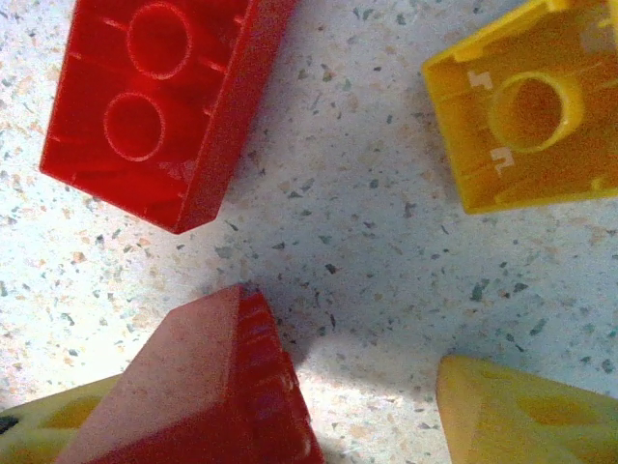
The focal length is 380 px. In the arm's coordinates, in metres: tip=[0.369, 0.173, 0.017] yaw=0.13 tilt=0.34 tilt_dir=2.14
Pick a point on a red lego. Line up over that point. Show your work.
Red lego: at (164, 79)
Going straight down, the gripper lands at: (318, 365)
Error right in the image ~ -0.025 m
Error up in the image ~ 0.067 m
Image right, in the arm's axes = (cos(yaw), sin(yaw)) = (cos(0.13), sin(0.13)) = (0.992, 0.130)
Image up, in the arm's axes = (-sin(yaw), cos(yaw)) = (-0.130, 0.992)
Move = error right * image right + error up * image up = -0.025 * (0.992, 0.130) + 0.067 * (-0.130, 0.992) = (-0.034, 0.063) m
Target = tip + move = (0.369, 0.173) + (-0.034, 0.063) = (0.335, 0.236) m
Distance to move = sqrt((-0.034)**2 + 0.063**2) = 0.072 m
Lined up to begin with (within 0.02 m)? 0.072 >= 0.02, so no
